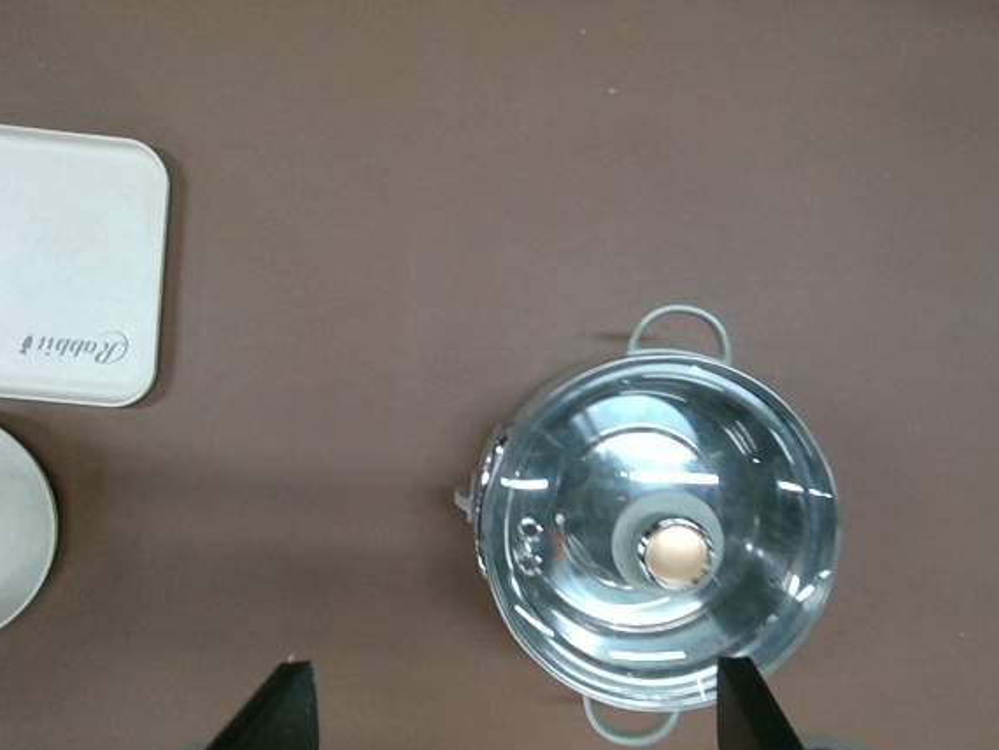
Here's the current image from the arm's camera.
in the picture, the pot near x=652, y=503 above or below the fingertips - Above.
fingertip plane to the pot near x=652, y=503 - 26.7 centimeters.
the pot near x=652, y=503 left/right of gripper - Right.
